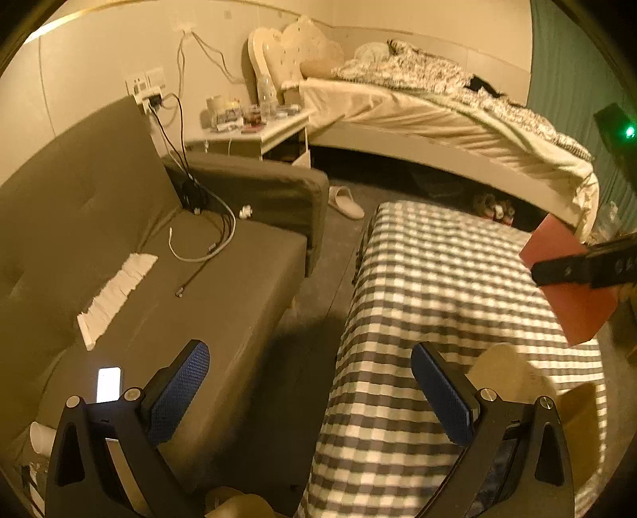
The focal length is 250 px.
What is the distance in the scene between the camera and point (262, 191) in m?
0.604

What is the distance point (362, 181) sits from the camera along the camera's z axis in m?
1.349

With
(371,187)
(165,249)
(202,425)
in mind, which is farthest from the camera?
(371,187)

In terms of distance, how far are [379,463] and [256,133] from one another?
2.936ft

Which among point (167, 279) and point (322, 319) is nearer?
point (167, 279)

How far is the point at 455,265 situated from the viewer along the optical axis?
260 millimetres

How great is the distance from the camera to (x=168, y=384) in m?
0.071

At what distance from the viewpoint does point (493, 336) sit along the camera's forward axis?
19.6 cm

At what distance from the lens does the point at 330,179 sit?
1361 millimetres

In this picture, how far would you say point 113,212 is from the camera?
506 millimetres

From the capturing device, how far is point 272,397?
2.051 feet

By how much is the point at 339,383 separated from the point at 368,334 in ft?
0.171

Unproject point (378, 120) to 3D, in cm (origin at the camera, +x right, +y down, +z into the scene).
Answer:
(33.3, -74.0, 98.7)

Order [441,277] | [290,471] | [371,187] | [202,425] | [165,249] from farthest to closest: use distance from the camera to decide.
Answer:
[371,187] > [165,249] > [290,471] > [202,425] > [441,277]

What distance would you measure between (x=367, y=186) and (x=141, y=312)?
1.259 metres

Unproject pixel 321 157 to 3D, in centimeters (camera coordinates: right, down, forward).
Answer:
(7.6, -71.9, 141.5)

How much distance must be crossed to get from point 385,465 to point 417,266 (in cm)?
20.6

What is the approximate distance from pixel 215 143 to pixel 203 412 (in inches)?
33.16

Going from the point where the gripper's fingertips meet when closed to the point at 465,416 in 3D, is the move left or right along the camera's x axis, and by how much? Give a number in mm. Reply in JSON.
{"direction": "right", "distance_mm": 50}

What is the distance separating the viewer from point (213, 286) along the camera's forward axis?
51.2cm

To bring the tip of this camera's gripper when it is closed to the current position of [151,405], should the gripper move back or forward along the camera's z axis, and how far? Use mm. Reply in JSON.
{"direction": "back", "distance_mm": 71}

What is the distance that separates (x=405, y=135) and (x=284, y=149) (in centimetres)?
58.6

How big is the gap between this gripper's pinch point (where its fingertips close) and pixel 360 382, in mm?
85

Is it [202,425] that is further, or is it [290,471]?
[290,471]

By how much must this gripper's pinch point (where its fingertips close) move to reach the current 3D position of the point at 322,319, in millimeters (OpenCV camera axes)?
(42, 116, 661)

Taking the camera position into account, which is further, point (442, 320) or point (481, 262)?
point (481, 262)

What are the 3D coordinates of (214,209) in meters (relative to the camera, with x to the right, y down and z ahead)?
(-0.289, -0.194, 0.690)
